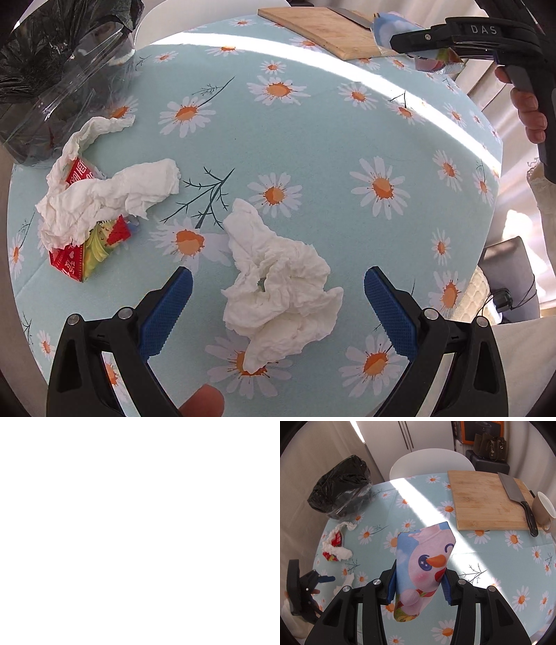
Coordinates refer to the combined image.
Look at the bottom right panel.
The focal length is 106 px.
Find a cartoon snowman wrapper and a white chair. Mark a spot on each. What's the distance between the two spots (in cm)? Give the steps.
Cartoon snowman wrapper: at (425, 562), depth ~ 8.9 cm
White chair: at (432, 464), depth ~ 38.7 cm
Offset across the image ~ 34.1 cm
Depth offset = 38.7 - 8.9 = 29.8 cm
Total distance = sqrt(offset across the image**2 + depth offset**2) = sqrt(34.1**2 + 29.8**2) = 45.3 cm
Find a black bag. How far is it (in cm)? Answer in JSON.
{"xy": [342, 497], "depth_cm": 24.0}
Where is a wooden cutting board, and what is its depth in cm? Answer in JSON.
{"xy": [487, 502], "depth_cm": 23.1}
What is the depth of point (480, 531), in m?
0.22
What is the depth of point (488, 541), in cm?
20.3
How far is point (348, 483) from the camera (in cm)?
22.0
